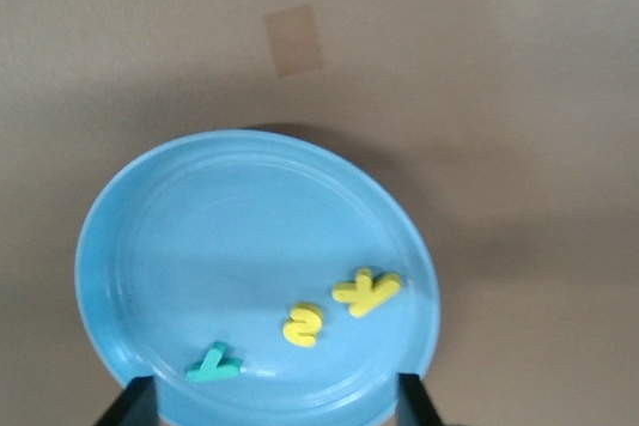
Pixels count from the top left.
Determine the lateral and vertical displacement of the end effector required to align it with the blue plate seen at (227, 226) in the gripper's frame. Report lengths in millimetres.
You'd move 33 millimetres left and 47 millimetres up.
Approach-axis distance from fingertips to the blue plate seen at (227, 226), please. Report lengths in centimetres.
Estimated 9.4 centimetres.
